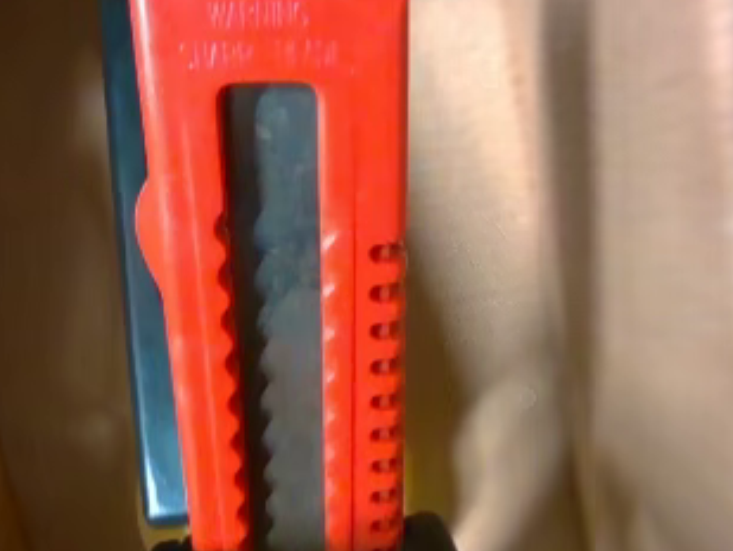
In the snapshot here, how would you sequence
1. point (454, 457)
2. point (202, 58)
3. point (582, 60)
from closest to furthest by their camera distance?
point (202, 58) < point (582, 60) < point (454, 457)

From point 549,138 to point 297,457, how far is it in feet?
0.32

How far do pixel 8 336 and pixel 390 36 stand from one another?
0.14 metres

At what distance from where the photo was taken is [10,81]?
16.0 cm

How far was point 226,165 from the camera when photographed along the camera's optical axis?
0.230ft

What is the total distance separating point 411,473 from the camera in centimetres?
16.9

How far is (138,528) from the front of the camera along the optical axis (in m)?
0.18

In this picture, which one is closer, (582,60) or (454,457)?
(582,60)

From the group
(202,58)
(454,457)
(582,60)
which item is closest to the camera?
(202,58)

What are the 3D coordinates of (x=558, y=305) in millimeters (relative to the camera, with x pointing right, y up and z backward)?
(38, -6, -159)

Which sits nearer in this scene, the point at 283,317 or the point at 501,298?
the point at 283,317

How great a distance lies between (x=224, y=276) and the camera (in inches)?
2.85

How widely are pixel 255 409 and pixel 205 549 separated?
0.02 metres

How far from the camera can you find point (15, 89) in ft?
0.53

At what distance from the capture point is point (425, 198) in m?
0.16

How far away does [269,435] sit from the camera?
78 mm

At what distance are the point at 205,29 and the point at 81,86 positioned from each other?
106mm

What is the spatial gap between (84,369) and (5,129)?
5.6 centimetres

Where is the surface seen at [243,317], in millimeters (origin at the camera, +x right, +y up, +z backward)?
(-12, -4, -75)

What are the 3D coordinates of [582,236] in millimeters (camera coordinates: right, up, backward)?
(41, 7, -154)

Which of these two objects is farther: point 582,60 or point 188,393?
point 582,60

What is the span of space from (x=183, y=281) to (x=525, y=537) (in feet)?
0.41

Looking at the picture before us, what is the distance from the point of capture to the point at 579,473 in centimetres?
16.5
